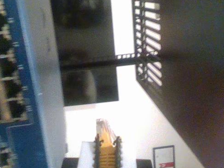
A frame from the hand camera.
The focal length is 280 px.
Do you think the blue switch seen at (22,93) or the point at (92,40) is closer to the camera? the blue switch seen at (22,93)
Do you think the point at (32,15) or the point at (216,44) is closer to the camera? the point at (32,15)
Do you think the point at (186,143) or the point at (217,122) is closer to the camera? the point at (217,122)
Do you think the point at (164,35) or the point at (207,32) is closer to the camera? the point at (207,32)
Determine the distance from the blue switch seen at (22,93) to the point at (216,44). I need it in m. ~0.166 m
